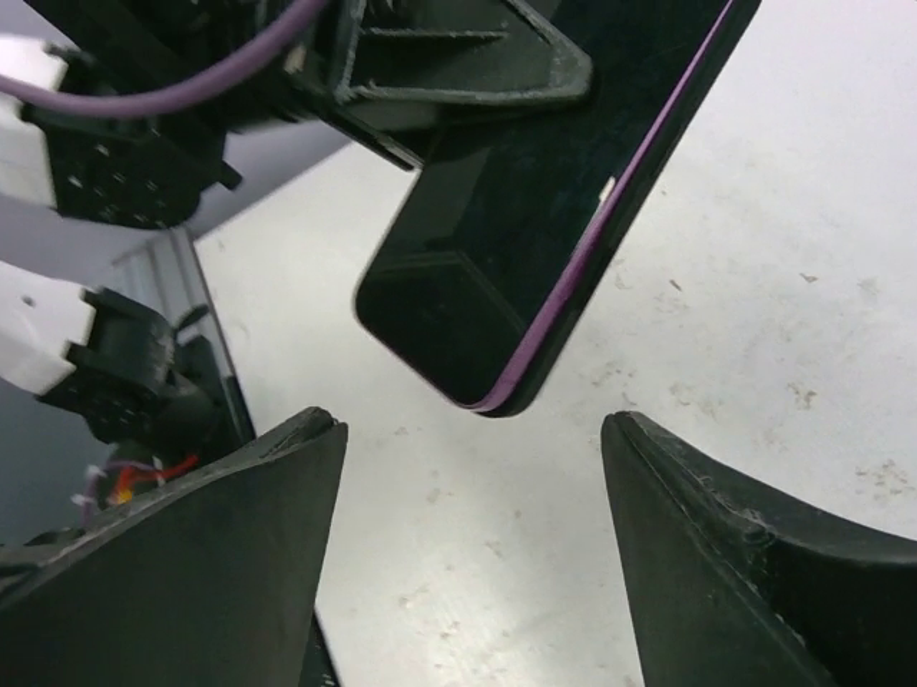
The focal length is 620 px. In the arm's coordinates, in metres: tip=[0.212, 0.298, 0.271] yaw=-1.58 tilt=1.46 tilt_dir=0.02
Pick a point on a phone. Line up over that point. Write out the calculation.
Phone: pixel (530, 189)
Where the gripper would land: (613, 614)
Gap right in the image: about 0.019 m (as if seen from straight overhead; perspective puts the point's pixel left of the landing spot)
Gap up in the image: about 0.070 m
Image right, in the arm's axes = (cos(yaw), sin(yaw)) = (cos(-1.58), sin(-1.58)) = (-0.009, -1.000)
Image up, in the arm's axes = (-sin(yaw), cos(yaw)) = (1.000, -0.009)
Move = gap right * image right + gap up * image up = 0.019 * (-0.009, -1.000) + 0.070 * (1.000, -0.009) = (0.070, -0.020) m
New position = tip + move = (0.212, 0.298) + (0.070, -0.020) = (0.282, 0.278) m
Distance to move = sqrt(0.070^2 + (-0.020)^2) = 0.073 m
Lined up to begin with (within 0.02 m)? 0.073 >= 0.02, so no
